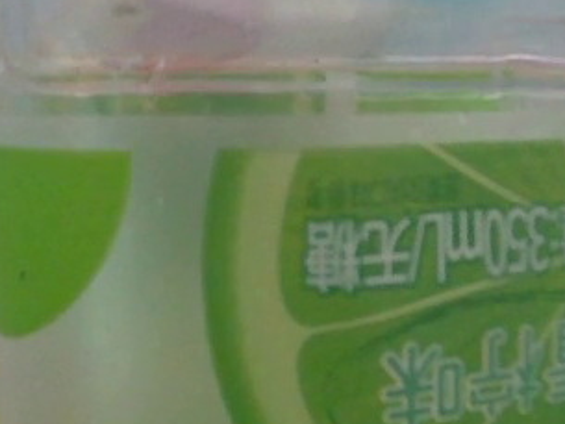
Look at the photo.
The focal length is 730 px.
The z-distance from the camera to the point at [502, 149] is 0.056 m.
The point at [502, 149] and the point at [304, 247] sit about 0.017 m from each other.
From the viewpoint of this photo, the point at [332, 393] is 0.055 m away.
The camera sees the point at [49, 349] at a depth of 0.057 m.
The estimated distance from the point at [49, 349] to the point at [202, 311] is 0.013 m.
The point at [304, 247] has a depth from the camera of 0.053 m.
Measured from the camera, the point at [139, 393] is 0.055 m away.
